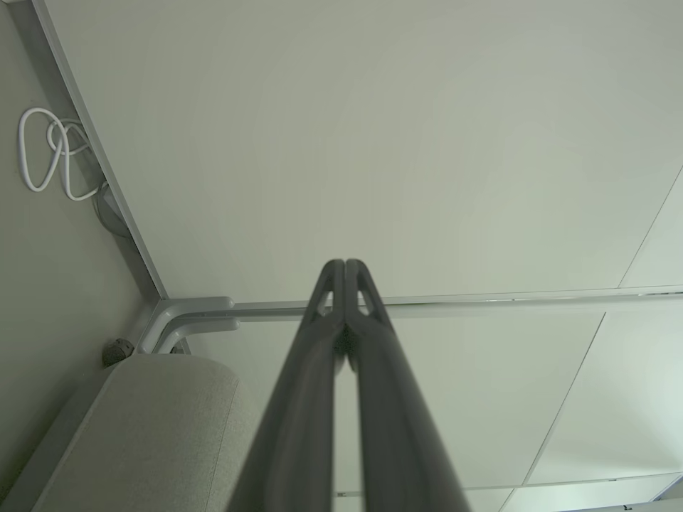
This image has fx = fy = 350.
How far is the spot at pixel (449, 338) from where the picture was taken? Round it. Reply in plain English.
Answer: The spot at pixel (449, 338) sits 96 cm from the camera.
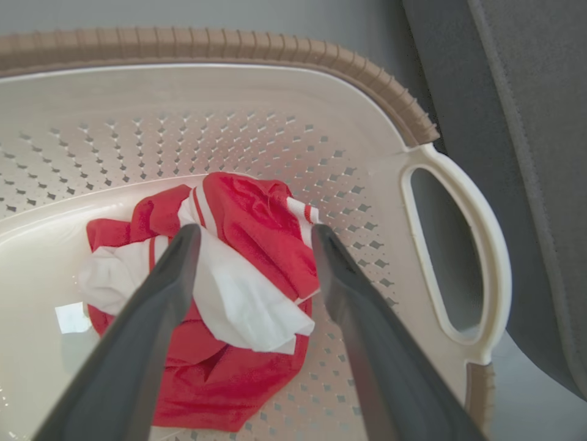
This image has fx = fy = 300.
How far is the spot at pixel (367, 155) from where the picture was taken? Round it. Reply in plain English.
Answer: The spot at pixel (367, 155) sits 17 cm from the camera.
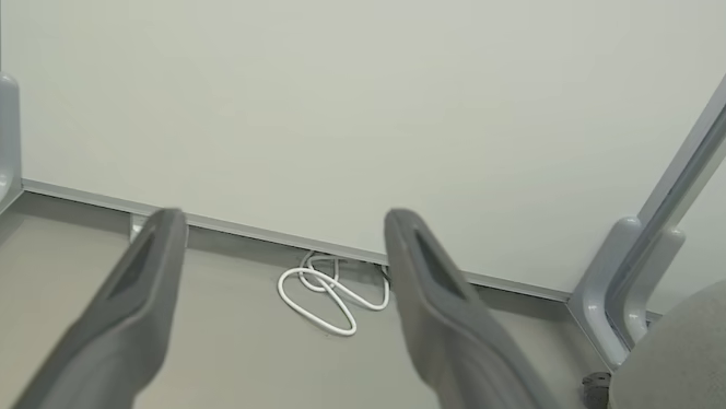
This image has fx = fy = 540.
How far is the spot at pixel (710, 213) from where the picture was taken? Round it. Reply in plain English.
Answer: The spot at pixel (710, 213) sits 87 cm from the camera.
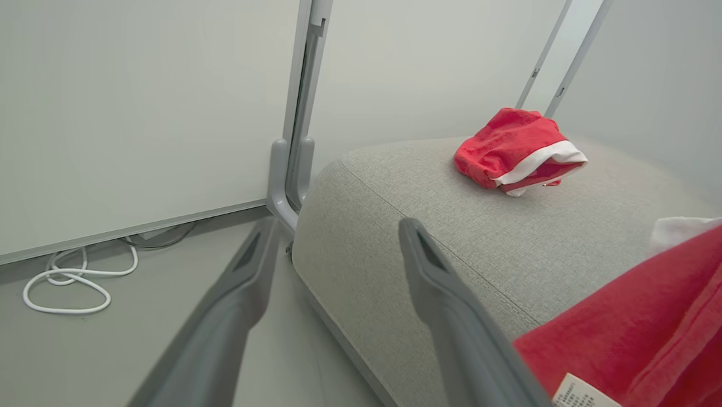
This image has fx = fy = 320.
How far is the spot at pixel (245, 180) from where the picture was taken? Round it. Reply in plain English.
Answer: The spot at pixel (245, 180) sits 73 cm from the camera.
